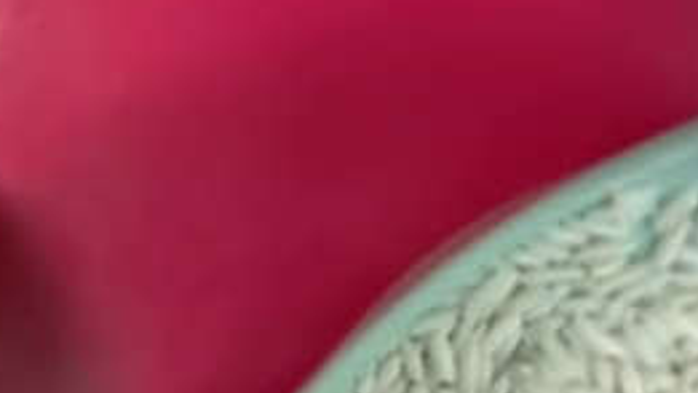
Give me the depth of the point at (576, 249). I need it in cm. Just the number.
10.1

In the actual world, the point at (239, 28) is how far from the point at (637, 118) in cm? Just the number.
4.5

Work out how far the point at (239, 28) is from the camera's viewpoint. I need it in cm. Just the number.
9.9

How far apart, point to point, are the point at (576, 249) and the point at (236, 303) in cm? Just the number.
3.9

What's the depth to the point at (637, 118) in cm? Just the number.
10.3

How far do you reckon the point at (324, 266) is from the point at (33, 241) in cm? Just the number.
3.6

